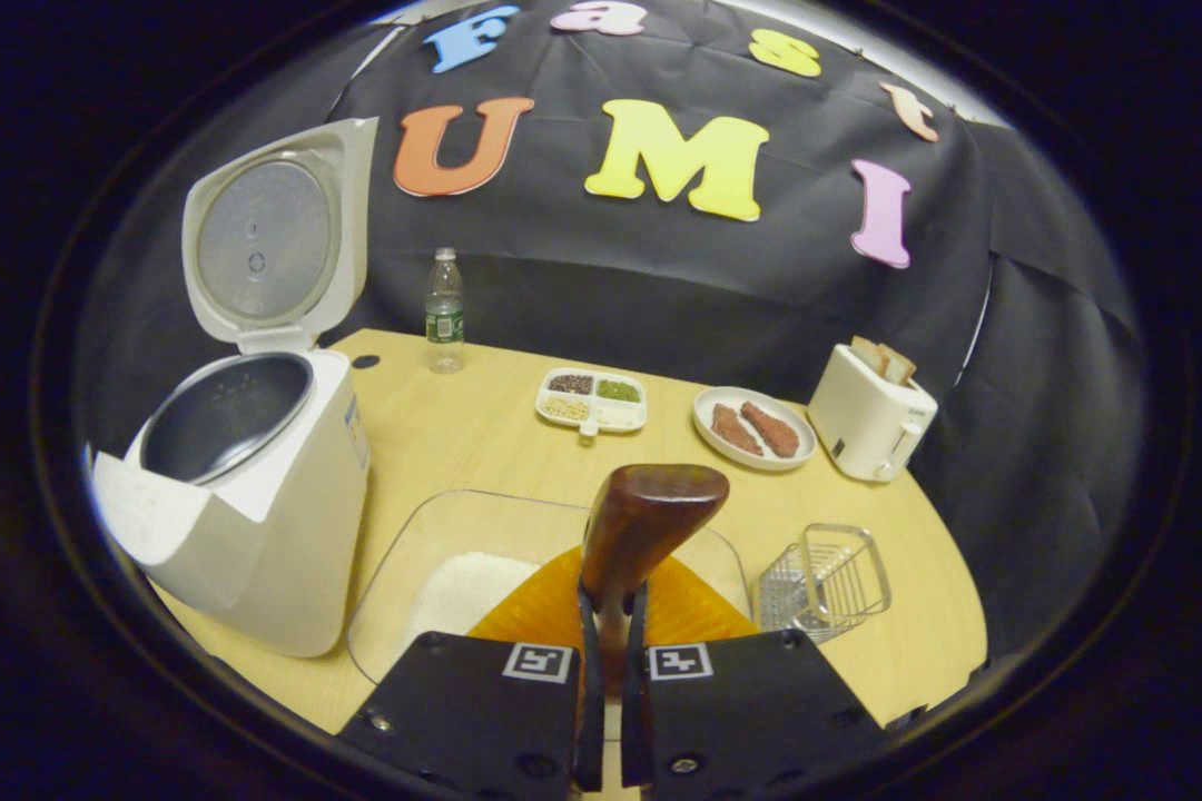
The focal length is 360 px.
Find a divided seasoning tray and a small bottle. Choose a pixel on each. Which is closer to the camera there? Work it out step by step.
Divided seasoning tray: at (588, 398), depth ≈ 52.3 cm
Small bottle: at (444, 282), depth ≈ 47.4 cm
Depths: 47.4 < 52.3
Closer to the camera: small bottle
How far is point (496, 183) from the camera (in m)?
0.57
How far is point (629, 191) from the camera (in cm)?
58.7
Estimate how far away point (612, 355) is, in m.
0.74
